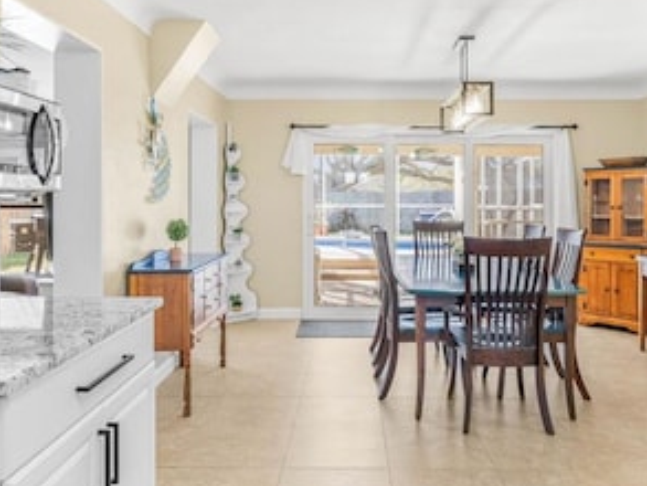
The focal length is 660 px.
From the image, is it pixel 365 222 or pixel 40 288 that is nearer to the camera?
pixel 40 288

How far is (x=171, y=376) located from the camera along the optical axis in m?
4.76

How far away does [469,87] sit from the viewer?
13.7 ft

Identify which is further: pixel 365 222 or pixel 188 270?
pixel 365 222

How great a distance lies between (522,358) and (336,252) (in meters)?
3.68

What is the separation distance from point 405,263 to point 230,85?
261 cm

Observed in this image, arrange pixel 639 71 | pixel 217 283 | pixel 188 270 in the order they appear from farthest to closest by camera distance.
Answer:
pixel 639 71
pixel 217 283
pixel 188 270

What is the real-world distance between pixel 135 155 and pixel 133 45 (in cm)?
68

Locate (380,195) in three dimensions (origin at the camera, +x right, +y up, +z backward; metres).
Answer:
(0.62, 0.52, -6.99)

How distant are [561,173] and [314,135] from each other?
8.67 ft

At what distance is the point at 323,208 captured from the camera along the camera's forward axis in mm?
7003

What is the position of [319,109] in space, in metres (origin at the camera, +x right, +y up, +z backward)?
(-0.04, 1.41, -6.86)

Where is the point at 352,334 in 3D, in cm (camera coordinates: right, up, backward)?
(27, -83, -610)

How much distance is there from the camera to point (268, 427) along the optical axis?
3.67 meters

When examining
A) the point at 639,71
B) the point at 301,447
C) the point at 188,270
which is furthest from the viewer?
the point at 639,71

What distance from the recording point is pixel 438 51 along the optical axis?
5134 millimetres

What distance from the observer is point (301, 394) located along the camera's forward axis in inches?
169

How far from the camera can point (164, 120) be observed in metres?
4.71

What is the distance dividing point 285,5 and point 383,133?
3.05 m

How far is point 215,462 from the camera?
3202 mm

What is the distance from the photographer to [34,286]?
14.1ft

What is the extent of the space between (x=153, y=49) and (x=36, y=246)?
3.06 meters

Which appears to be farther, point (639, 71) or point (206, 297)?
point (639, 71)
